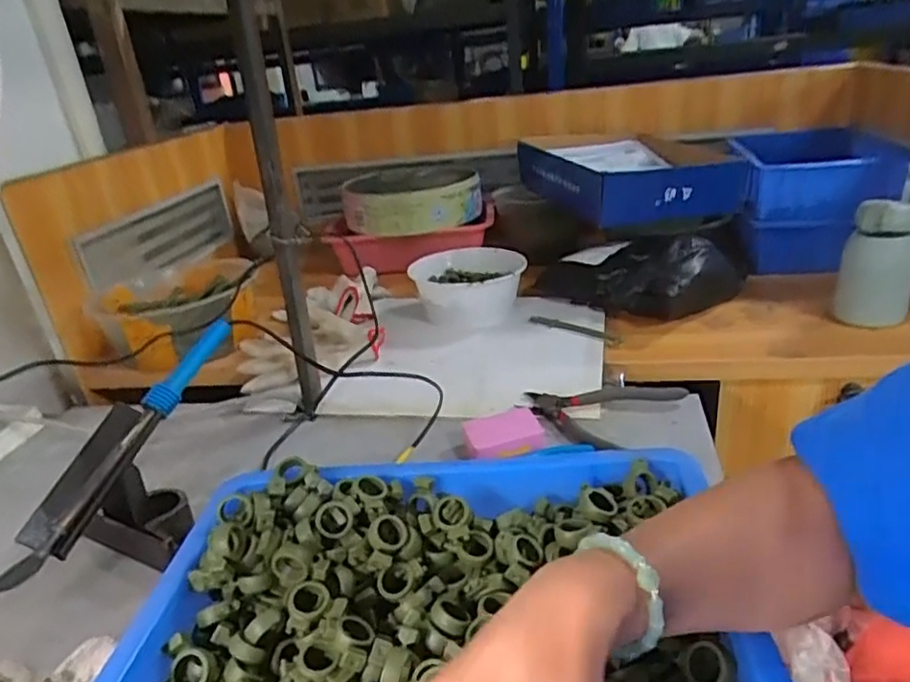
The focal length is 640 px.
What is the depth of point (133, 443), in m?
0.562
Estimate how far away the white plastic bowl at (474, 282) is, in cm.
97.4
